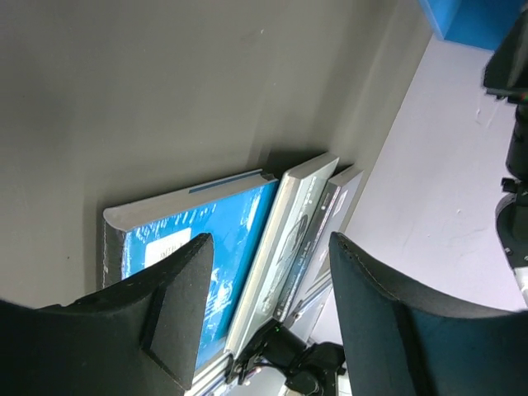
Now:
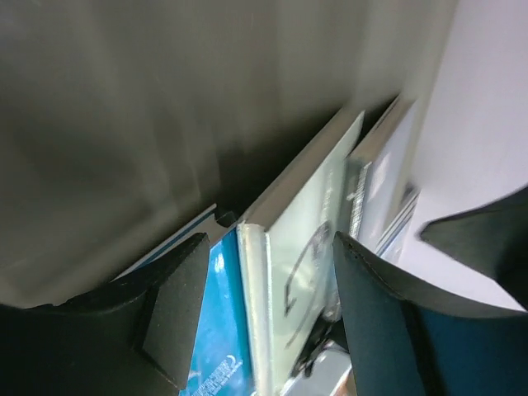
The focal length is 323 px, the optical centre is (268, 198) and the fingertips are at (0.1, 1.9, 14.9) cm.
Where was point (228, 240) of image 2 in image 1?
[268, 187]
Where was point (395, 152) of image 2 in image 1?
[349, 194]
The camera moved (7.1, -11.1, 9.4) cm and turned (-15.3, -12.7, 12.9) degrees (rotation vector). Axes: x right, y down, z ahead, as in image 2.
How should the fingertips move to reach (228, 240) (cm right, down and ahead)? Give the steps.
Same point in image 1: (268, 187)
Lens distortion: small
Without the rotation = (268, 187) rotated by (15.3, 12.7, -12.9) degrees = (329, 89)
Shift in y = 89 - 240 = -151 px
Pixels from centre = 89 - 198 = -109 px
Depth = (focal length * move down - pixels from centre * move ahead) / shift = (323 * (-11.1) - (-109) * 9.4) / (-151) = (-3585.3 - (-1024.6)) / (-151) = -2560.7 / (-151) = 17.0 cm
Right of the camera = (x - centre x) * depth / focal length = (228 - 268) * 17.0 / 323 = -2.1 cm
Down from the camera = (y - centre y) * depth / focal length = (240 - 198) * 17.0 / 323 = 2.2 cm
From the fingertips = (right, down, depth) - fingertips = (-2.1, 2.2, 17.0) - (0.1, 1.9, 14.9) = (-2.2, 0.3, 2.1) cm
Between the fingers? maybe
